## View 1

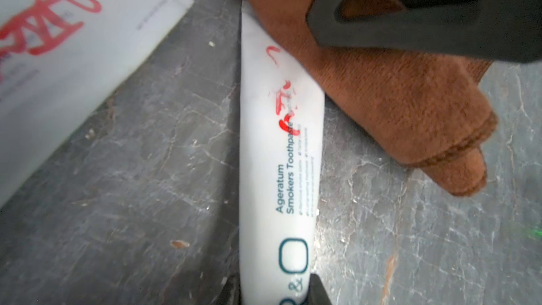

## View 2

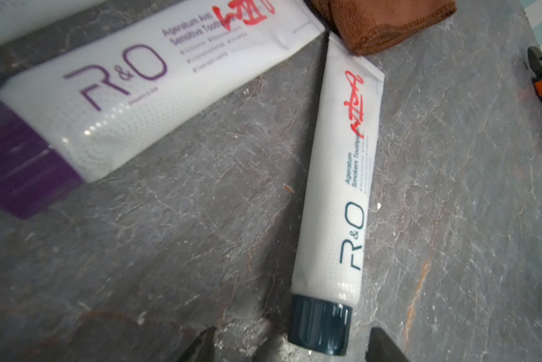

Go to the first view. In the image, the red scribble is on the left.
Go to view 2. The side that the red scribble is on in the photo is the right.
